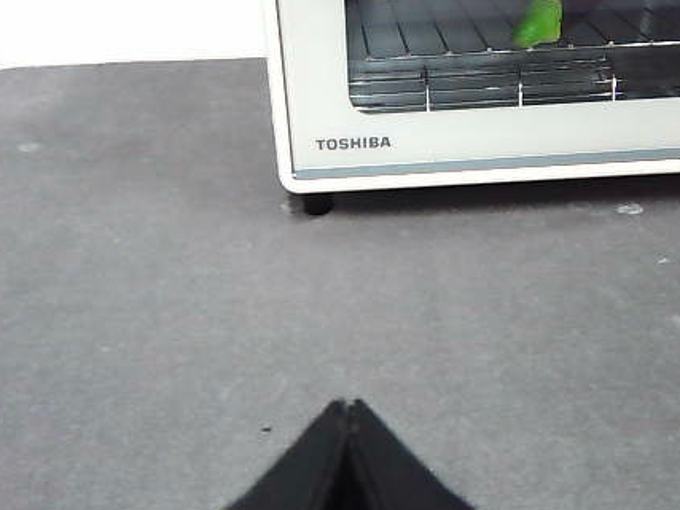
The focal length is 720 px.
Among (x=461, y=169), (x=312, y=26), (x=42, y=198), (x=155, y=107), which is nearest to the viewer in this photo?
(x=312, y=26)

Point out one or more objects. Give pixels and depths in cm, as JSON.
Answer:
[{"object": "oven", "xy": [542, 39], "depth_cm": 38.0}]

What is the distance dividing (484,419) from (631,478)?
5.8 centimetres

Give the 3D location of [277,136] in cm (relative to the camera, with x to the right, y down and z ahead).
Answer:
(-3.4, -6.5, 39.5)

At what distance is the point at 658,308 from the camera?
34.6cm

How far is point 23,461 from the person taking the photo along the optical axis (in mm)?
285

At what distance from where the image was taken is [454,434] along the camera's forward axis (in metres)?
0.284

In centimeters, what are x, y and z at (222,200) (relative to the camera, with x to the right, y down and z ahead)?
(-7.6, -3.6, 47.1)

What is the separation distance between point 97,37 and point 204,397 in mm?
545

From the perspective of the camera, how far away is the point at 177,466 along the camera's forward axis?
0.914 ft

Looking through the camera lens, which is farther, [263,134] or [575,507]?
[263,134]

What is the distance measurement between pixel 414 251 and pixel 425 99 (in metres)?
0.082

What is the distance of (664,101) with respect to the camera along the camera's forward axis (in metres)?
0.394

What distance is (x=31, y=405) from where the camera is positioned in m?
0.312

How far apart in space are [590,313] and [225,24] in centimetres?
52.5

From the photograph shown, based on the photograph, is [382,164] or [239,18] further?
[239,18]

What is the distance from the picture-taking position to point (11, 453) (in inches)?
11.37

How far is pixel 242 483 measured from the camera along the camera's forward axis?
270mm
